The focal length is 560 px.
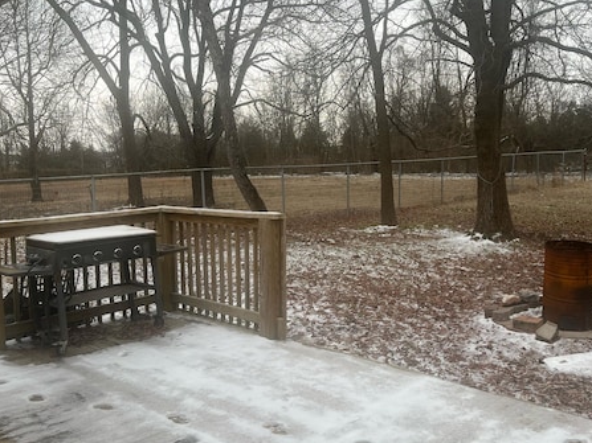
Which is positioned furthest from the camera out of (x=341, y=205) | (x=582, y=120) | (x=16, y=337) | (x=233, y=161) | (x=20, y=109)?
(x=582, y=120)

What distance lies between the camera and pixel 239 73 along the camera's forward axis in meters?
13.8

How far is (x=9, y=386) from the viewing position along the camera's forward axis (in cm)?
376

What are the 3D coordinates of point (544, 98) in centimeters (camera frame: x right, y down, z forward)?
(1486, -735, 3287)

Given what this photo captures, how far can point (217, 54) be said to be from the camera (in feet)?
38.6

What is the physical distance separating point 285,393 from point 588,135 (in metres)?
35.5

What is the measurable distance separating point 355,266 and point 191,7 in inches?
397

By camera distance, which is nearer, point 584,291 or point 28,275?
point 28,275

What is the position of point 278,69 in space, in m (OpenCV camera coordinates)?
(-0.39, -3.46, 12.67)

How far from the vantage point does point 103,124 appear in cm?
3167

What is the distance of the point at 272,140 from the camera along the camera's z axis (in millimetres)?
32745

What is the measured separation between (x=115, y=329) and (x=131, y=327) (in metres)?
0.14

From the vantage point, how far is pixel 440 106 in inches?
566

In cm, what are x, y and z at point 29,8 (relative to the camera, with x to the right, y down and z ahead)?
(-849, -682, 1801)

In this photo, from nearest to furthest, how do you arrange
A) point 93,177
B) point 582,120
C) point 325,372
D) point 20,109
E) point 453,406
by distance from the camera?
point 453,406 < point 325,372 < point 93,177 < point 20,109 < point 582,120

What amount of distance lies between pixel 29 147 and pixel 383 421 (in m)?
25.8

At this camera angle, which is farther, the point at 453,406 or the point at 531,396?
the point at 531,396

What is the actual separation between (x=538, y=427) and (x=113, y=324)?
363cm

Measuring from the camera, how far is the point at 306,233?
490 inches

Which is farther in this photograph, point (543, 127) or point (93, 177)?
point (543, 127)

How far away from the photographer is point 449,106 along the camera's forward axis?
13.7 meters

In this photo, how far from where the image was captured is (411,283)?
746 cm

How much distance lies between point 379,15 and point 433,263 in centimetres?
424
